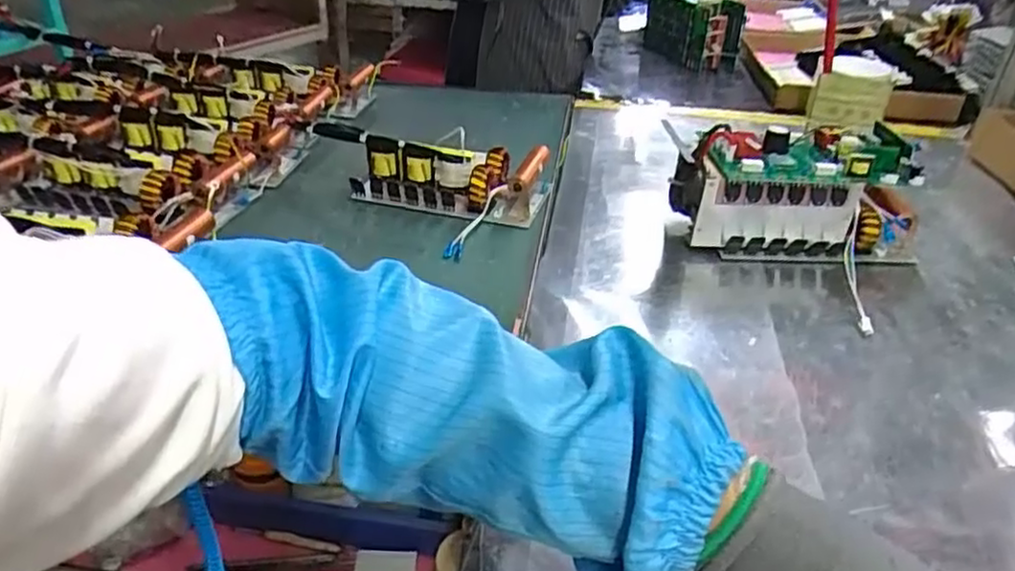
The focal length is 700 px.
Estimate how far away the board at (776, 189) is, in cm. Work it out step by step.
Opposite edges: (671, 177), (921, 182)
True span ~ 27.5 cm
Apparent span = sqrt((921 - 671)**2 + (182 - 177)**2) = 250 px
Distance = focal length * true span / apparent span = 700 * 27.5 / 250 = 77.0 cm
